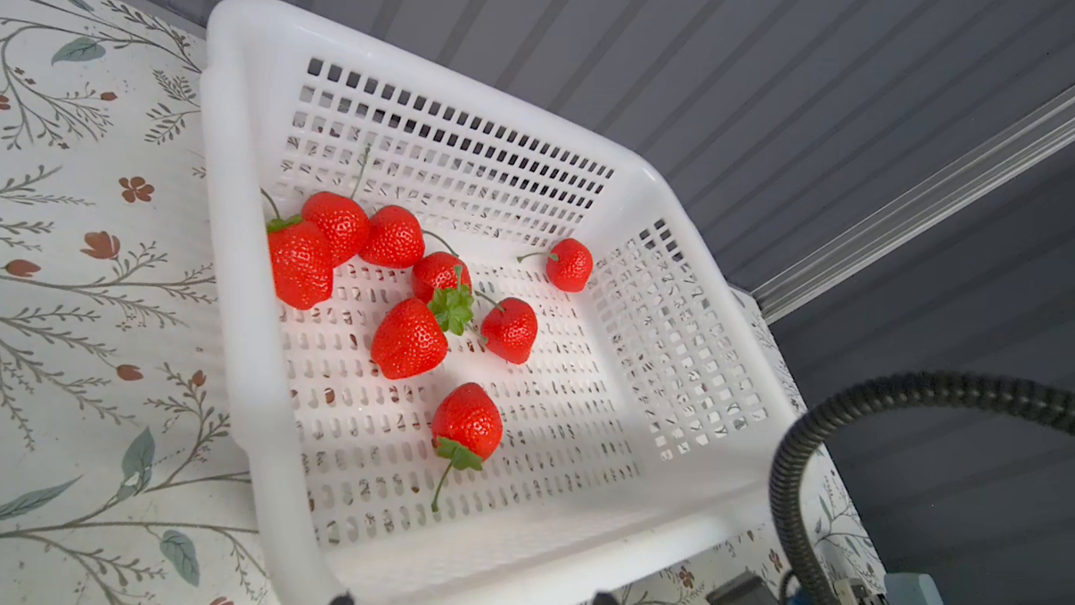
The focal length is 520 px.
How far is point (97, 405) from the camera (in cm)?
21.6
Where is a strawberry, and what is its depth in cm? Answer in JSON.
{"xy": [467, 417], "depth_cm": 27.1}
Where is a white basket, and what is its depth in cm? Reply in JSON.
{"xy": [647, 414], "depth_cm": 40.3}
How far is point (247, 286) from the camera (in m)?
0.162
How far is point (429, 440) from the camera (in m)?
0.296
